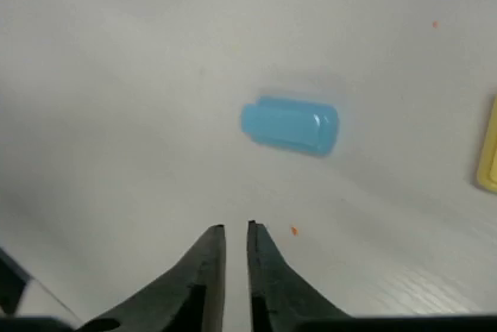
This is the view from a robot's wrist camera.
camera to the pale blue marker distance pls
It's about 225 millimeters away.
What's the span of the pale blue marker along its longest direction?
I'd guess 48 millimeters.
Tell me how wide the pale blue marker is.
24 millimeters, roughly.
